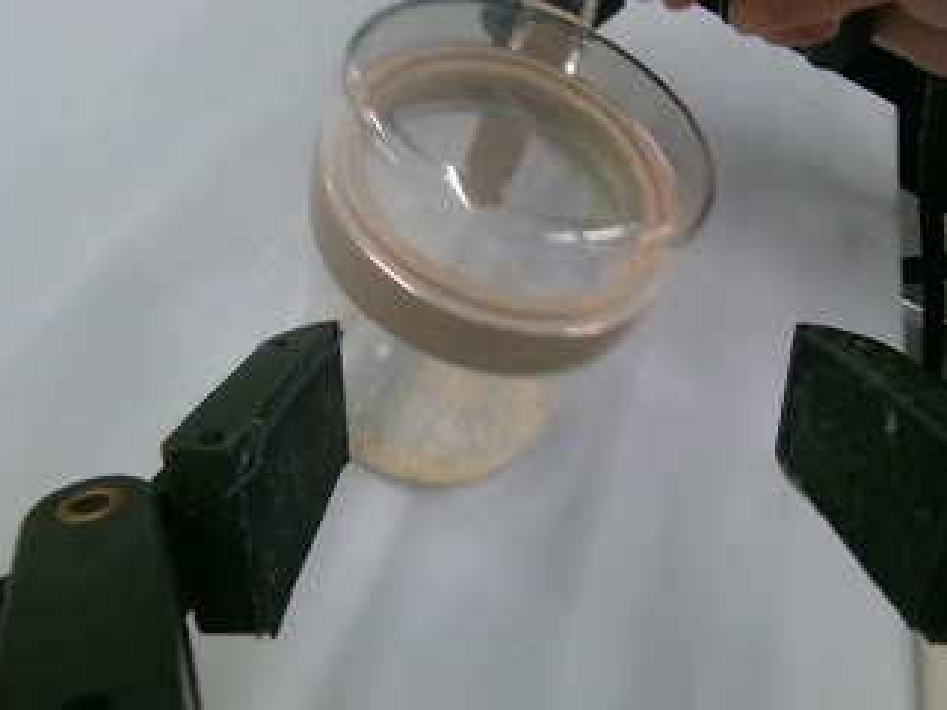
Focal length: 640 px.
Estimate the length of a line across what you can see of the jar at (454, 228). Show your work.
True span ≈ 7.1 cm
Edge pixels: (321, 128), (610, 345)
Apparent span = √((610 − 321)² + (345 − 128)²) = 361 px
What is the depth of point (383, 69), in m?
0.136
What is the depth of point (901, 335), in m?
0.286
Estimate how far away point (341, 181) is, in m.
0.121
